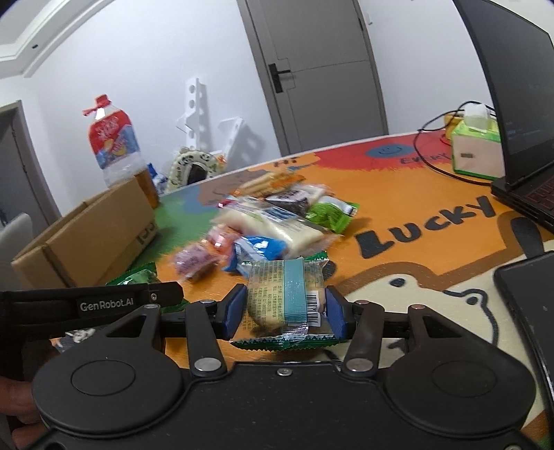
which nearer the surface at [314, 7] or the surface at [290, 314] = The surface at [290, 314].
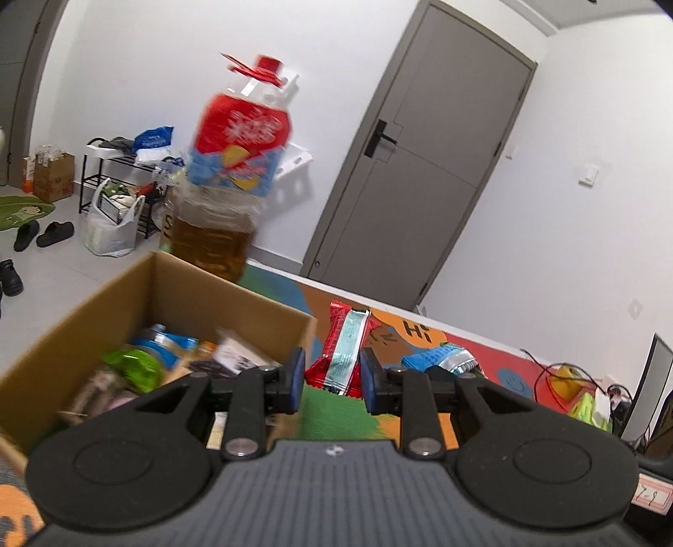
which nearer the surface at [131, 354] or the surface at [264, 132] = The surface at [131, 354].
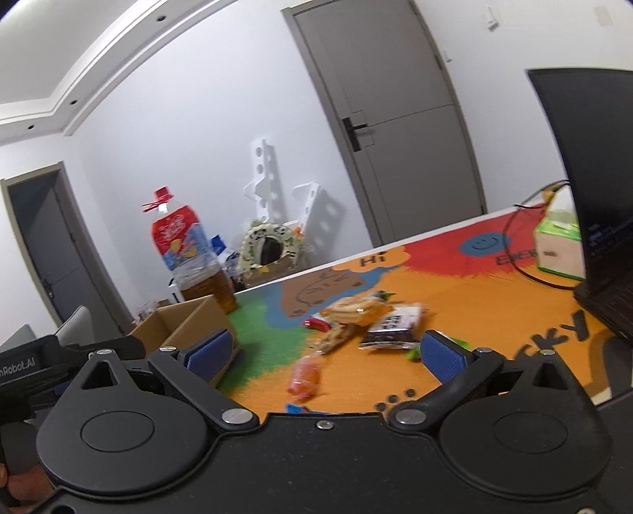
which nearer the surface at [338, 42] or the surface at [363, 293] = The surface at [363, 293].
